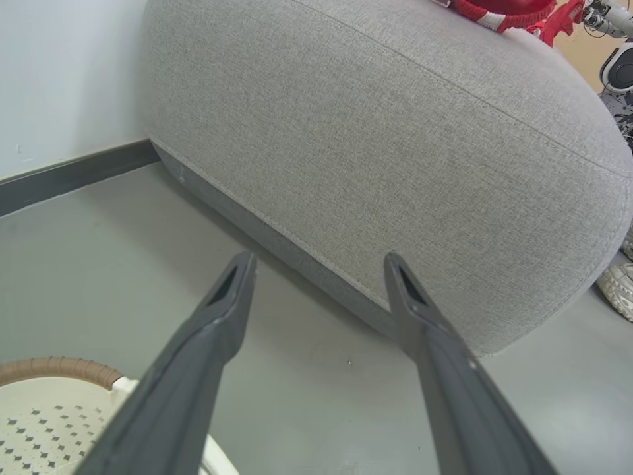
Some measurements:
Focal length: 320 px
Prompt: Judge whether the surface at (419, 80) lies more than 11 cm away from the camera.
Response: yes

Prompt: Judge whether the surface at (454, 49) lies more than 40 cm away from the camera.
Response: no

Prompt: Judge whether the surface at (21, 247) lies more than 20 cm away from the camera.
Response: yes

